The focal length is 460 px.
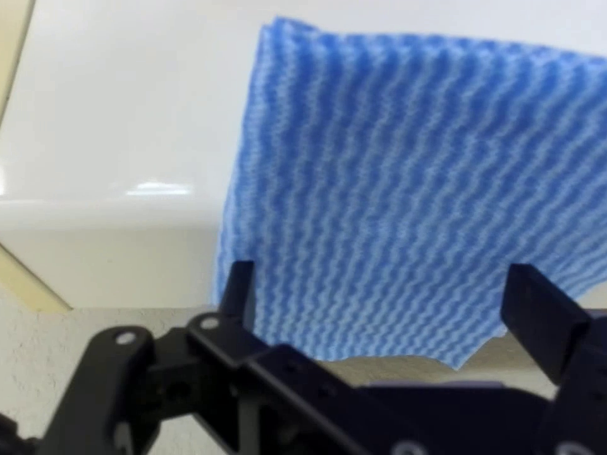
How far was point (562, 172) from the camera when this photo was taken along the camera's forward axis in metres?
0.14

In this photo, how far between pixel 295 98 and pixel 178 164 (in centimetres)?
6.6

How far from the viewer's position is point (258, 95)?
0.12 meters

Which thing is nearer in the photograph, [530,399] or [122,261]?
[530,399]

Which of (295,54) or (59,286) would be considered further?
(59,286)

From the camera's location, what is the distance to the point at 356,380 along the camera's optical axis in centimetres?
31.8

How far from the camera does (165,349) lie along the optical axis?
0.11 meters

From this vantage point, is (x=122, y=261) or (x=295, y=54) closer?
(x=295, y=54)

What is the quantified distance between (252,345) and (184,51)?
0.427 ft

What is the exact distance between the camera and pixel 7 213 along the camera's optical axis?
0.17 m

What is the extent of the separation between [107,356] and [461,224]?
4.46 inches

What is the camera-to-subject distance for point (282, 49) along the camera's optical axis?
4.29 inches

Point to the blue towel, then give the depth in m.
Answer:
(420, 190), 0.144 m

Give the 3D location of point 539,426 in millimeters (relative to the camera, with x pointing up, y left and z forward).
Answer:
(-33, -38, 77)

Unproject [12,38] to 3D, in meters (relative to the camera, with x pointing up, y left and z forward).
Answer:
(0.080, 0.122, 0.192)

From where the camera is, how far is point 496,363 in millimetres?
308

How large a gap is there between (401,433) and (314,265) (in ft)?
0.31

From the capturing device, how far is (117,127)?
0.17 metres
